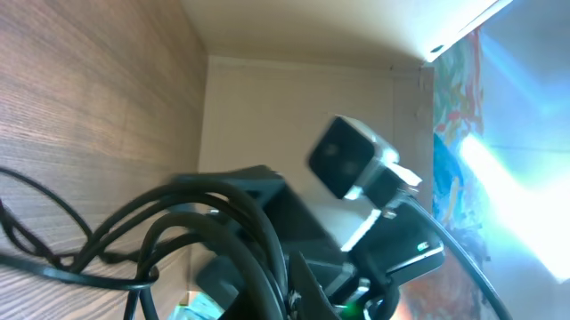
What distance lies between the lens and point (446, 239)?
209 mm

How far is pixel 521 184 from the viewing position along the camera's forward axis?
7.690 ft

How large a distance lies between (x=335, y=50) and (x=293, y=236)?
0.809 metres

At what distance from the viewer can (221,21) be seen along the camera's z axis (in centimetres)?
74.0

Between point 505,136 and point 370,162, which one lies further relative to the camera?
point 505,136

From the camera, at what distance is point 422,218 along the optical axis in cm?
22.1

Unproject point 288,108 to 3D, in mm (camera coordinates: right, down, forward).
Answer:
(8, -174, 970)

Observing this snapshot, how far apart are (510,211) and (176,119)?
2.356 m

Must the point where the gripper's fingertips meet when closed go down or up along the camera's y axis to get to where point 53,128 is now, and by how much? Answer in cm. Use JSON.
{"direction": "up", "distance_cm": 7.2}

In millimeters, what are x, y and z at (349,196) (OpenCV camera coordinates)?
(40, 22, 179)

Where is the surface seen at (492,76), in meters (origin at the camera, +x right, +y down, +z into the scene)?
(1.879, -0.766, 2.600)

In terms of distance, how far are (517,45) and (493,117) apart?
637 millimetres

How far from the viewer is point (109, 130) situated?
0.443 metres

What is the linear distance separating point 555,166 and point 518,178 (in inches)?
9.61

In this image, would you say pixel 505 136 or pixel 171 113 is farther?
pixel 505 136

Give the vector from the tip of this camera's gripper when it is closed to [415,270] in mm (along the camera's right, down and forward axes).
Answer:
(107, 56, 140)

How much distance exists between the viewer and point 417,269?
235mm

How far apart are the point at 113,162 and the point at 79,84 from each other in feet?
0.438

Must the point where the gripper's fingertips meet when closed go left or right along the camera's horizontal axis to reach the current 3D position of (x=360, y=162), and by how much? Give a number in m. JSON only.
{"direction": "right", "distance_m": 0.046}

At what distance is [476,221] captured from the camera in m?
2.491

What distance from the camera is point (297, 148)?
96.0 cm

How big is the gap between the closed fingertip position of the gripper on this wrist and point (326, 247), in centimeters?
5.8

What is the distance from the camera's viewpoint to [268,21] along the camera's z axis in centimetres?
72.6

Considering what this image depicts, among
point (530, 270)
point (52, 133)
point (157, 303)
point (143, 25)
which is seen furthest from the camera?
point (530, 270)

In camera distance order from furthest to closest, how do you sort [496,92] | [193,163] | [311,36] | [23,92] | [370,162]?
[496,92] → [193,163] → [311,36] → [23,92] → [370,162]

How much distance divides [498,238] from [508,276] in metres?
0.300

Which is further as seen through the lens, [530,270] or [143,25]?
[530,270]
